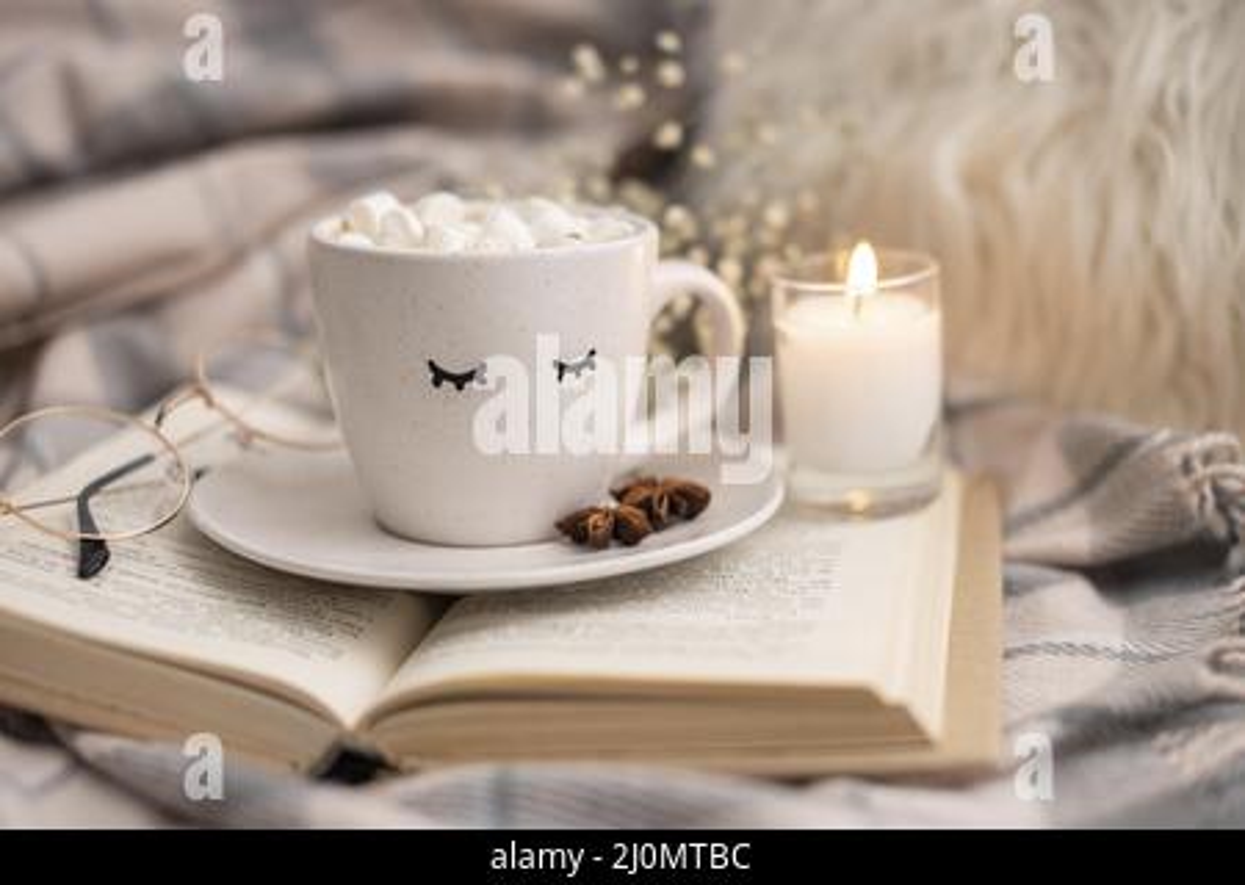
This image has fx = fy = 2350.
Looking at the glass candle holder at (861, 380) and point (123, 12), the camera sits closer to the glass candle holder at (861, 380).
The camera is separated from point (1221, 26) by 70.5 cm.
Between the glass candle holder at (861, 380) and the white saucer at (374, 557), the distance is 15.6 cm.
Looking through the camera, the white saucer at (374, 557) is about 59.9 cm away.
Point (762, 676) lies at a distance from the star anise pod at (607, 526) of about 8.1 cm.
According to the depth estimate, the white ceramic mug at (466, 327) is 59.1 cm from the camera.
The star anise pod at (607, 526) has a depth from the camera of 60.5 cm.
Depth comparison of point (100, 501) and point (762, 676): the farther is point (100, 501).
